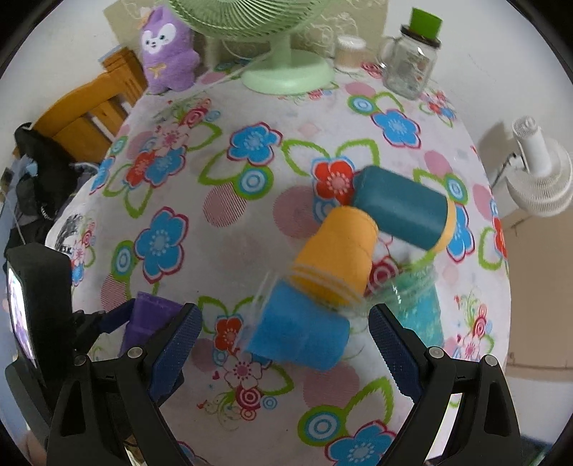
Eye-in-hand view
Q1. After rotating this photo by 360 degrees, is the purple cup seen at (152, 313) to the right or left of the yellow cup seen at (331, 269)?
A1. Left.

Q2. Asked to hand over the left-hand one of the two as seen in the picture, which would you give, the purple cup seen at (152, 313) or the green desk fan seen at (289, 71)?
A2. The purple cup.

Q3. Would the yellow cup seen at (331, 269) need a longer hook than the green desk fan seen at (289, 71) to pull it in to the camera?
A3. No.

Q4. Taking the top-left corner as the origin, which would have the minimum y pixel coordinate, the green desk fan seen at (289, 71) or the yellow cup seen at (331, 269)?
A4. The green desk fan.

